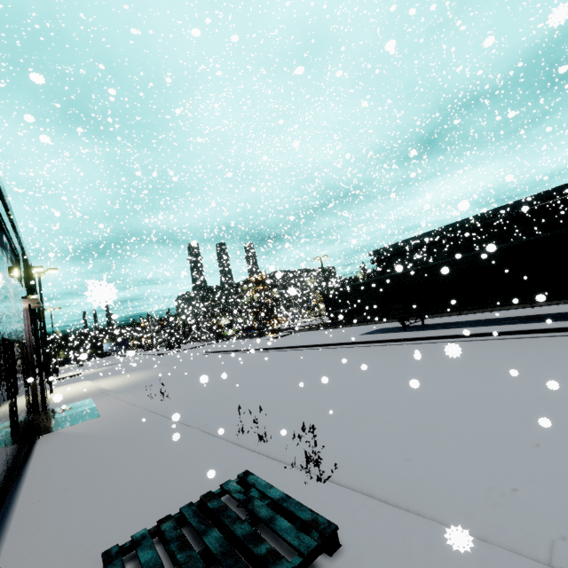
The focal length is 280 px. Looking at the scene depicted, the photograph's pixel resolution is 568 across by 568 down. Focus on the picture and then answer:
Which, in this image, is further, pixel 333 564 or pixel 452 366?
pixel 452 366

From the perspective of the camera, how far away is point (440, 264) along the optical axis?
50.2ft

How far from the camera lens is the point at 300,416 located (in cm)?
758

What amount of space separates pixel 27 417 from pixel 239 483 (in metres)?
9.39

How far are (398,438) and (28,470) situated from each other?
8572 mm

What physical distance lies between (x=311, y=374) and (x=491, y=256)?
10153mm

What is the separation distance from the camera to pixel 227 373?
55.2ft

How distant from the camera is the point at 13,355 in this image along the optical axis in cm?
803

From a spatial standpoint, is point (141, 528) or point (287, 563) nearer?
point (287, 563)

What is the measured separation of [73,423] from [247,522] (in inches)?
419

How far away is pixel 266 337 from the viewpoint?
119 ft

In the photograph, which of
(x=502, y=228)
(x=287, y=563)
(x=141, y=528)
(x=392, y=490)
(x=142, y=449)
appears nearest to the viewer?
(x=287, y=563)

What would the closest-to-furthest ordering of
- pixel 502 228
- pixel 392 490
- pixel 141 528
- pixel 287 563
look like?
pixel 287 563
pixel 392 490
pixel 141 528
pixel 502 228

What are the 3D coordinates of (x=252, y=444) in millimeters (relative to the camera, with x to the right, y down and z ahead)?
(-637, 3239, 5742)

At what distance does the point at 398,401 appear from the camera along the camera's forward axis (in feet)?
23.9

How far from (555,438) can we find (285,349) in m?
18.3

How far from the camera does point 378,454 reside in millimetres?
5012

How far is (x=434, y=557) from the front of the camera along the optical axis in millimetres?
2631

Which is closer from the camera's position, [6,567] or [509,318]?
[6,567]

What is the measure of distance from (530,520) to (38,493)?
26.4 ft

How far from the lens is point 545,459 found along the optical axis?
4.05 metres

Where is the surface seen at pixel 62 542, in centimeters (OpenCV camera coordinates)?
(-305, 356, 391)

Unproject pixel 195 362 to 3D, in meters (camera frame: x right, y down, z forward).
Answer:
(-8.11, 7.21, 26.08)
